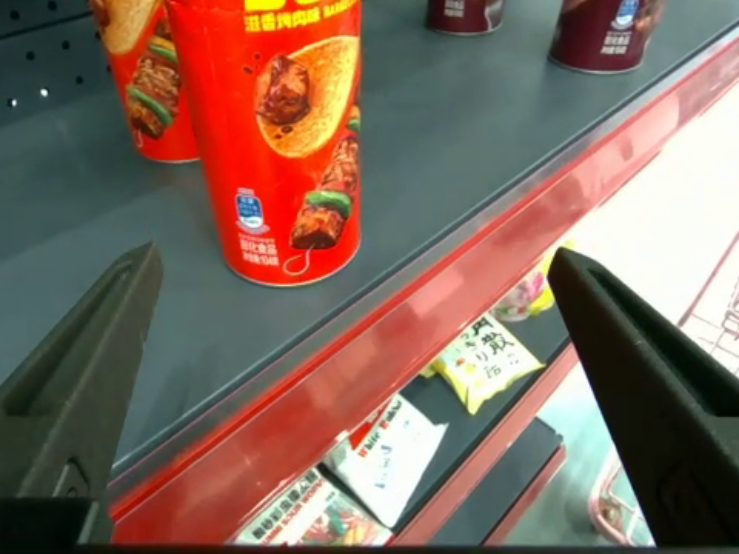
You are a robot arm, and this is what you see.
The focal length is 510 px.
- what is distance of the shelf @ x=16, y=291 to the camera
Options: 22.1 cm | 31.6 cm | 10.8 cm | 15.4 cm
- 22.1 cm
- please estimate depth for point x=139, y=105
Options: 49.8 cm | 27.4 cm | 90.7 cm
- 27.4 cm
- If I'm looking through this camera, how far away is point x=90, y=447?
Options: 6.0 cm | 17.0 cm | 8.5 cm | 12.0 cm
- 8.5 cm
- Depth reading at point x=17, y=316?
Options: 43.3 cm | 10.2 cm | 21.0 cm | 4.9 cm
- 21.0 cm
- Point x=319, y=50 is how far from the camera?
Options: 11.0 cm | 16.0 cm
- 16.0 cm
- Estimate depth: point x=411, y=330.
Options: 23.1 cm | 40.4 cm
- 23.1 cm
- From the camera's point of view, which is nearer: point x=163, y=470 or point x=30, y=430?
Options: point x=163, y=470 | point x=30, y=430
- point x=30, y=430
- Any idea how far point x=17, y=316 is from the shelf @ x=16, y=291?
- 1.7 cm
